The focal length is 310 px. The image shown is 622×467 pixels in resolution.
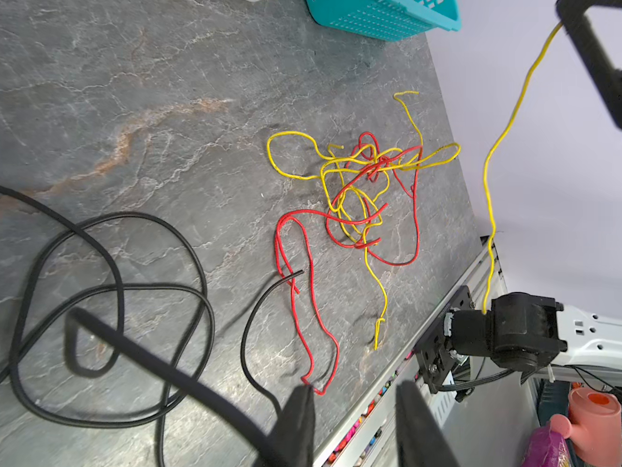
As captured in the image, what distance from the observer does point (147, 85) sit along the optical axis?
0.242 metres

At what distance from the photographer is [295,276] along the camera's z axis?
0.297 m

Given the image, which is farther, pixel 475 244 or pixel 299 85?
pixel 475 244

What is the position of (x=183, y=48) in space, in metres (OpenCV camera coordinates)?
(-0.100, -0.139, 0.265)

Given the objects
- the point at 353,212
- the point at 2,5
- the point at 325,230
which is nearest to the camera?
the point at 2,5

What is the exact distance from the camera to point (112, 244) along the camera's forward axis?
0.705 ft

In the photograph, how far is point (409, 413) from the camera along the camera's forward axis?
0.255ft

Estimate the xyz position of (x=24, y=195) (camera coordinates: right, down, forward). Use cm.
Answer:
(-15.3, -2.0, 19.2)

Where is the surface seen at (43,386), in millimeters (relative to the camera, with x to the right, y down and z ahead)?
(-138, 74, 187)

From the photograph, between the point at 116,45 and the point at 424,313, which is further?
the point at 424,313

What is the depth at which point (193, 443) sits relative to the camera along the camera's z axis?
0.747ft

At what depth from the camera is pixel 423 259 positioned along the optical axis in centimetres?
46.4

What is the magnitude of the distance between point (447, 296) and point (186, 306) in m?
0.412

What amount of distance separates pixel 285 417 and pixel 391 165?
39.2cm

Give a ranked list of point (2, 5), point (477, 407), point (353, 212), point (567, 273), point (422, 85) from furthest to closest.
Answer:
1. point (567, 273)
2. point (422, 85)
3. point (477, 407)
4. point (353, 212)
5. point (2, 5)

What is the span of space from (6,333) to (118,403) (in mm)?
66

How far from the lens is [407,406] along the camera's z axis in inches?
3.14

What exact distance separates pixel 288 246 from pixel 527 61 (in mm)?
581

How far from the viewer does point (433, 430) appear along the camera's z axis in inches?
2.86

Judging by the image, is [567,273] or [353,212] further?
[567,273]

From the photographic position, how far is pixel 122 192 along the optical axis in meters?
0.223

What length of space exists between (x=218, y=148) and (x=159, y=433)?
0.627 ft

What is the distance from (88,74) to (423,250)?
16.49 inches
